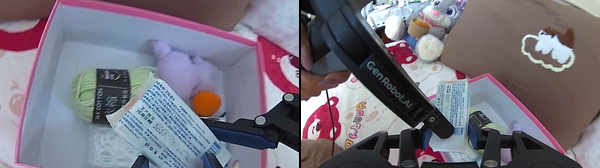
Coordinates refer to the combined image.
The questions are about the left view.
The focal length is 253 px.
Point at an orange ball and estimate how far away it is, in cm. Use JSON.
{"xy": [206, 103], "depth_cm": 37.1}
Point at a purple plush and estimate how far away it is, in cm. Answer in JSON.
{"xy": [182, 69], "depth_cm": 36.5}
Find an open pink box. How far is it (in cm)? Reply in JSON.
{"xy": [35, 83], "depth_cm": 25.0}
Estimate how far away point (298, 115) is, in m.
0.158
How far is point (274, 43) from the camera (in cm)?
50.5
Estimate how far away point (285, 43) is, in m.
0.491
